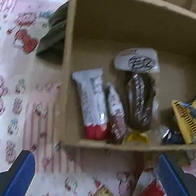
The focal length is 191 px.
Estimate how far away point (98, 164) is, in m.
0.25
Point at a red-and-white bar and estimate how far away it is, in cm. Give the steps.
Location: (91, 103)
Opposite edges: (80, 106), (105, 103)
Size in the image = √((105 − 80)² + (106 − 103)²) = 25 px
Real size ≈ 3.4 cm
Distance from the camera = focal length × real size ÷ size in the image = 191 × 3.4 ÷ 25 = 26.0 cm
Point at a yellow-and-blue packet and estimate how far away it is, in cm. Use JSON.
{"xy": [193, 119], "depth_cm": 26.5}
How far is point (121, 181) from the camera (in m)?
0.24
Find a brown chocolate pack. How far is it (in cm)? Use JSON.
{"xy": [139, 97], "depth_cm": 27.4}
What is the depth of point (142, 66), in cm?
28.9
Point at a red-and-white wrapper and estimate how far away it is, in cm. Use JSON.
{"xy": [148, 194], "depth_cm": 20.6}
